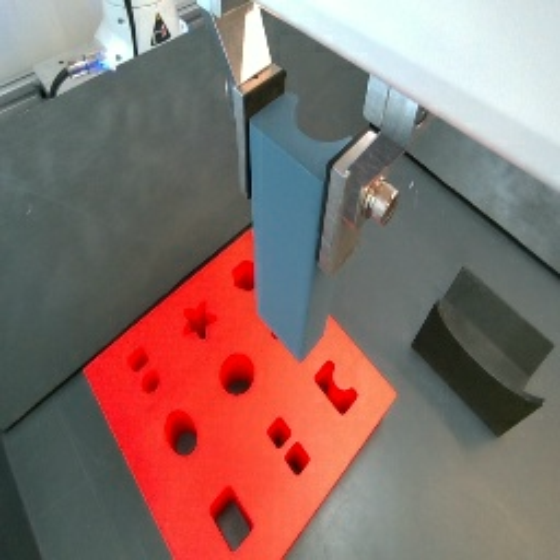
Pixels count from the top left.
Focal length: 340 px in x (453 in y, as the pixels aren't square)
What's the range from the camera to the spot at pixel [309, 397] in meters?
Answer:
The spot at pixel [309, 397] is at a depth of 0.345 m.
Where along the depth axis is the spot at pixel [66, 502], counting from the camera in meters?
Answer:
The range from the camera to the spot at pixel [66, 502] is 0.339 m.
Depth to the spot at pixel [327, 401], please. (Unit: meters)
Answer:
The distance from the camera to the spot at pixel [327, 401] is 0.344 m.
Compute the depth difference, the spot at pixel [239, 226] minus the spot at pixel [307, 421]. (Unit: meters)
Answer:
From the camera, the spot at pixel [239, 226] is more distant than the spot at pixel [307, 421] by 0.166 m.
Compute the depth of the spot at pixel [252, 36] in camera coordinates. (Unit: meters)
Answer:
The spot at pixel [252, 36] has a depth from the camera of 0.128 m.
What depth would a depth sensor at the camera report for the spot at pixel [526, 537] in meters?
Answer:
The distance from the camera to the spot at pixel [526, 537] is 0.339 m.
